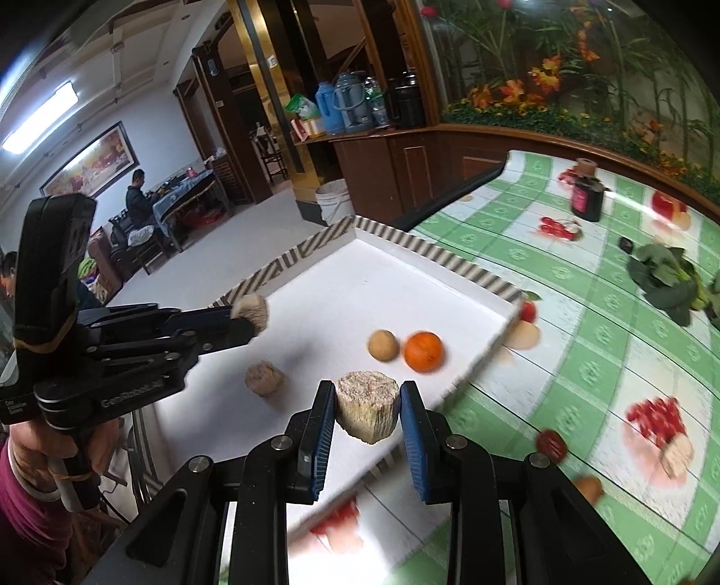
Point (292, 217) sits 2.54 m from the camera.
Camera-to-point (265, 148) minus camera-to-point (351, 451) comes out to 3.36 m.
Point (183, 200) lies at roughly 2.77 m from the camera.
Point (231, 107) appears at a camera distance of 2.41 m.
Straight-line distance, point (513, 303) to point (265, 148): 4.56 m.
